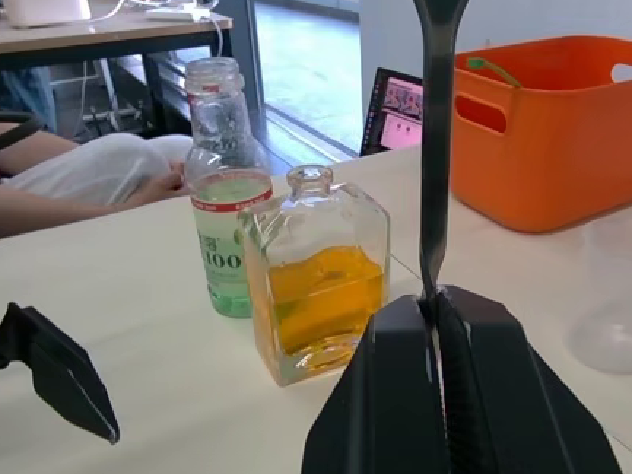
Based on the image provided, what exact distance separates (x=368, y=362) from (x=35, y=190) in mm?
983

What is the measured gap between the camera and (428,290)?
3.91 inches

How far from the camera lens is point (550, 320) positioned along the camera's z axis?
0.448 meters

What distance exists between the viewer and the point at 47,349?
0.232 m

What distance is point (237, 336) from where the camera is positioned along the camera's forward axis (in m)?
0.452

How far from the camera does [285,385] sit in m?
0.401

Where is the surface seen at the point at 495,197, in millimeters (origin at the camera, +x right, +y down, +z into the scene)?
(182, -40, 570)

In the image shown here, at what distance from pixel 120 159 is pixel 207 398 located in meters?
0.630

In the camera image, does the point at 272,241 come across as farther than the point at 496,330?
Yes

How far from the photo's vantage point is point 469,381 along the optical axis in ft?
0.219

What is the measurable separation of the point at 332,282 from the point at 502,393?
0.322m

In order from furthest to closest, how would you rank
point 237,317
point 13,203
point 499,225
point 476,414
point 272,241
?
point 13,203 > point 499,225 > point 237,317 > point 272,241 > point 476,414

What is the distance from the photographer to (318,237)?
1.241ft

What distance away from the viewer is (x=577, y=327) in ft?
1.313

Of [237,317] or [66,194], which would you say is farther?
[66,194]

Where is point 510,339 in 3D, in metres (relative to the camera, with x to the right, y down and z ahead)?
(0.025, 0.013, 0.072)

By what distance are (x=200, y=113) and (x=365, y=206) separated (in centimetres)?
14.0

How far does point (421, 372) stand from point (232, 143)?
380 millimetres

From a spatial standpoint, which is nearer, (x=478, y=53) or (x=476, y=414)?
(x=476, y=414)

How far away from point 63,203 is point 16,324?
0.712 meters

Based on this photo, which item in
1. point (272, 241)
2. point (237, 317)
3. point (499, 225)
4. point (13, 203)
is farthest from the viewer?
point (13, 203)

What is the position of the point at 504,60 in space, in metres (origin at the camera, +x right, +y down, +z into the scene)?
(0.219, -0.206, 0.660)

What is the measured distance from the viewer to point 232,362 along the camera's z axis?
1.398 feet
